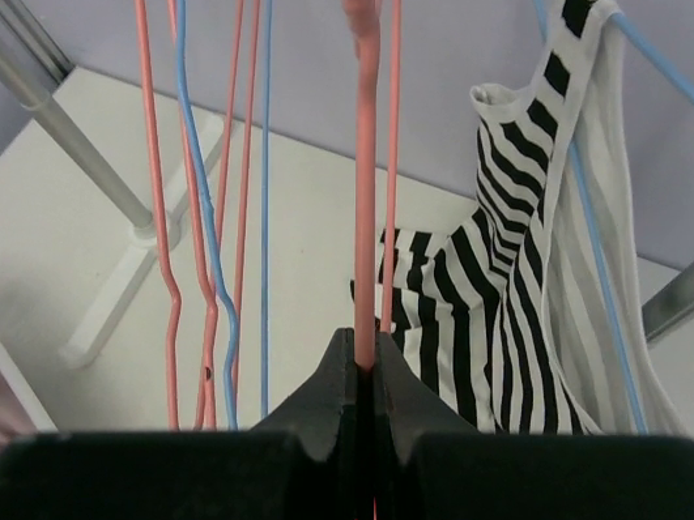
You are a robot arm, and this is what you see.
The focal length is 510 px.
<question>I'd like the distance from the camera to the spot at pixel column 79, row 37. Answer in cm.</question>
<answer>74.0 cm</answer>
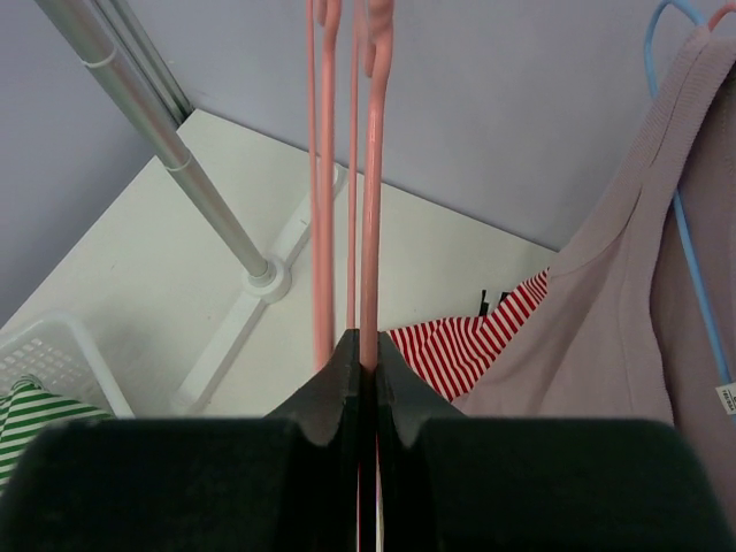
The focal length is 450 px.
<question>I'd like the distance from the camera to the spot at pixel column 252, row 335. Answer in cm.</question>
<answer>55.5 cm</answer>
